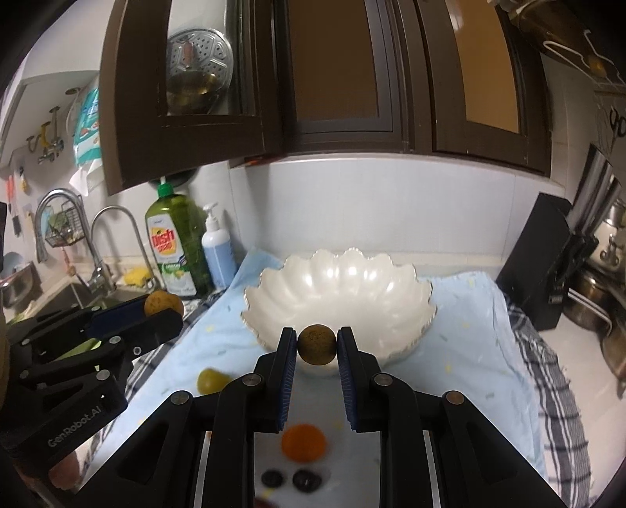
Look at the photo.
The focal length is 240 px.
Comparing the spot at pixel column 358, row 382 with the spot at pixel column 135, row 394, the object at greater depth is the spot at pixel column 135, row 394.
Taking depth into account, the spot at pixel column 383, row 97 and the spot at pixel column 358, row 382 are 58.5 cm apart.
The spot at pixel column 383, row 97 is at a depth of 44.0 cm.
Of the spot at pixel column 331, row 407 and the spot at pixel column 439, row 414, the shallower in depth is the spot at pixel column 439, row 414.
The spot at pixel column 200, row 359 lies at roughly 31.7 cm from the camera.
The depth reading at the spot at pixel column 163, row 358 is 31.6 cm.
